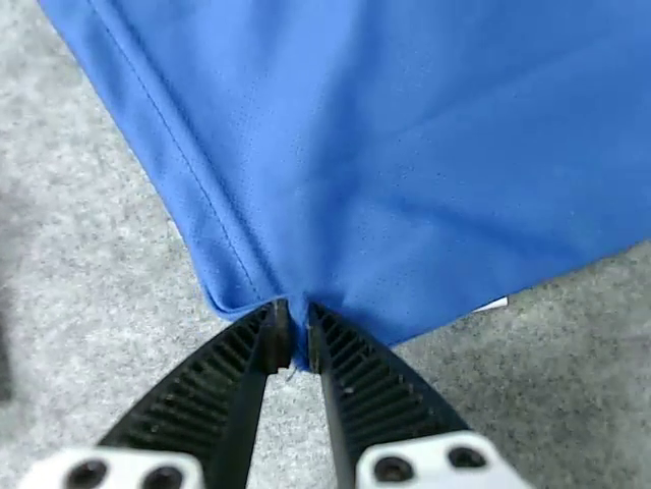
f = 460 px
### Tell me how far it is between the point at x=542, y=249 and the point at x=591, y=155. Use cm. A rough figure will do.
Approx. 3 cm.

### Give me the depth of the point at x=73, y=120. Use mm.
Approx. 159 mm.

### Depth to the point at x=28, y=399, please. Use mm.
Approx. 180 mm.

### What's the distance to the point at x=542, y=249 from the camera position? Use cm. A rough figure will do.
Approx. 14 cm.

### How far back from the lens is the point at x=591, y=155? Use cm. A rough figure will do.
Approx. 14 cm.

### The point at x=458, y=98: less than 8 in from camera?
Yes.

